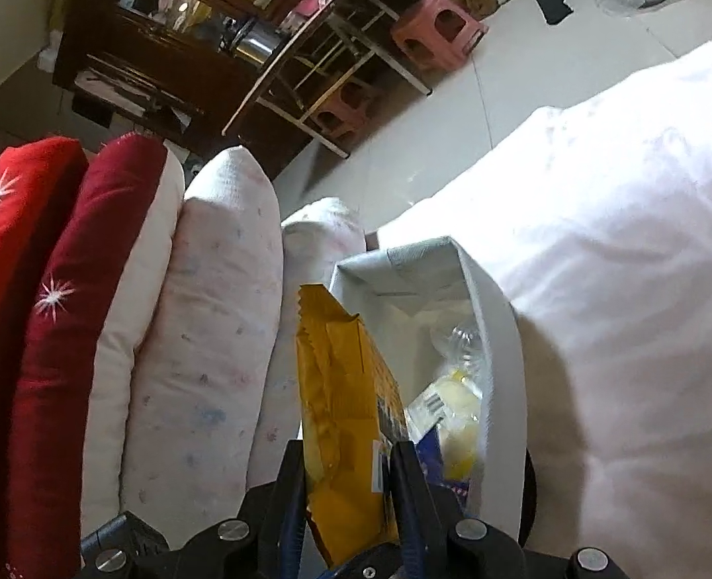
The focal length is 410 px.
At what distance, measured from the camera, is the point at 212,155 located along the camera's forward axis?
97.87 inches

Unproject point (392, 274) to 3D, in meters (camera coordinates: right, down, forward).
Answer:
(0.025, -0.011, 0.281)

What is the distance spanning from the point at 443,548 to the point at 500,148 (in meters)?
0.41

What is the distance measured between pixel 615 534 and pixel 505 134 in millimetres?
986

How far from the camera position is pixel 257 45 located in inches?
56.03

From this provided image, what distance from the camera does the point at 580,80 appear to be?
801mm

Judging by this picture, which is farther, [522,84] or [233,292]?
[522,84]

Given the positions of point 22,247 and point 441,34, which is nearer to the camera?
point 22,247

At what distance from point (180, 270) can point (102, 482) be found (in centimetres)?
18.9

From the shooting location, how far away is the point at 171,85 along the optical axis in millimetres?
1985

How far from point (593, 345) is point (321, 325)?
19.7 cm

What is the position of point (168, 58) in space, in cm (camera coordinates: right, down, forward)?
(-99.8, -130.9, 181.5)

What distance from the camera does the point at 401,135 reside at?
4.608 ft

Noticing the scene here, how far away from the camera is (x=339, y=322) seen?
0.11m

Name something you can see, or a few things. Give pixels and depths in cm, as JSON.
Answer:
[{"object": "white bedding", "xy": [654, 220], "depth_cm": 21.8}, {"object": "yellow cracker packet", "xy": [343, 419], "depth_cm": 10.2}, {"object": "bin", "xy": [495, 366], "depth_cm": 18.8}]

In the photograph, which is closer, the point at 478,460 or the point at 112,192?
the point at 478,460

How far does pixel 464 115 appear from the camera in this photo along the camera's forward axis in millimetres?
1147

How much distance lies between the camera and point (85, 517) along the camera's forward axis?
0.19 m
